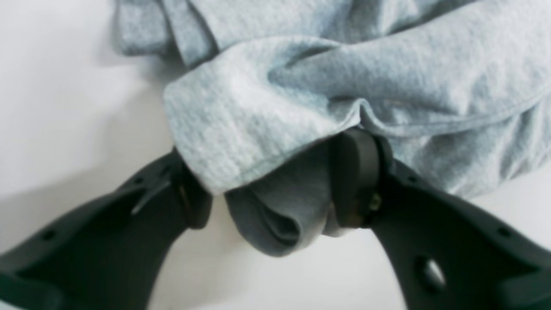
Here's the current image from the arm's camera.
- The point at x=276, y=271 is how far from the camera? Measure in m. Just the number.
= 0.138
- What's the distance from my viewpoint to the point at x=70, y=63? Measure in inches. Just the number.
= 4.5
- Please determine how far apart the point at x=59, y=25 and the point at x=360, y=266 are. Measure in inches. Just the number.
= 8.1
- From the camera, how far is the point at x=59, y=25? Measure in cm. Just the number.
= 11.1
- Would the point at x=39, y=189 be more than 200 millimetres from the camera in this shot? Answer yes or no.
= No.
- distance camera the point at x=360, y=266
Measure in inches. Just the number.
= 5.6
